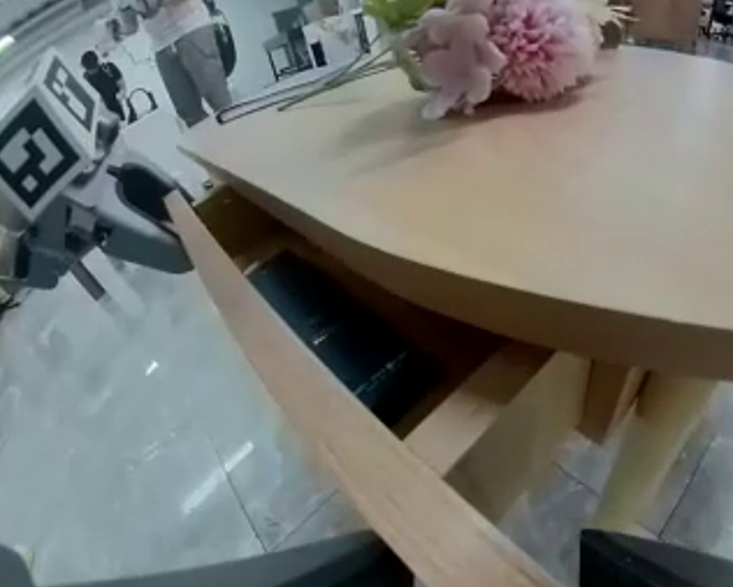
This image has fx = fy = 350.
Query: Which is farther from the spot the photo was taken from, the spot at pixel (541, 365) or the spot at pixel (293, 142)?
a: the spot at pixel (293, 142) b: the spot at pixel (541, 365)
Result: a: the spot at pixel (293, 142)
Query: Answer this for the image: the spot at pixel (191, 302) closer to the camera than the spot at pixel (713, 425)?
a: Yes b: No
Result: b: No
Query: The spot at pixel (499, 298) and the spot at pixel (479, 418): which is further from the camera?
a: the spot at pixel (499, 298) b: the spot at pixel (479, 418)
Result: b: the spot at pixel (479, 418)
